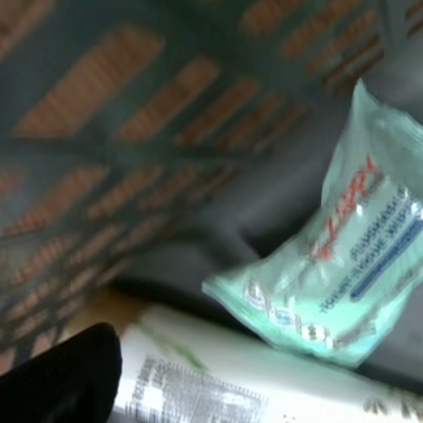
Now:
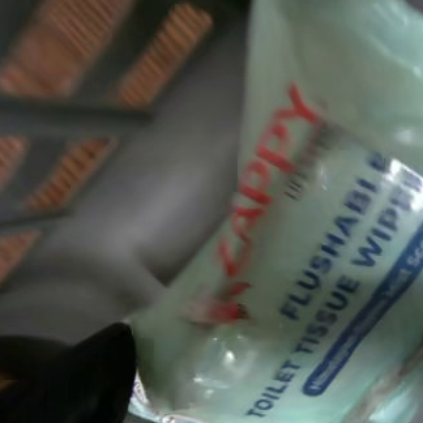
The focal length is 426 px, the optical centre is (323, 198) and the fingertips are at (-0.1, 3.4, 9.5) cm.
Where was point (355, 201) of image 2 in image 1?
[388, 209]
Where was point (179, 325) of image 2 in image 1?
[300, 259]
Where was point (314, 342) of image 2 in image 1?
[361, 272]
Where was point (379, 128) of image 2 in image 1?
[401, 176]
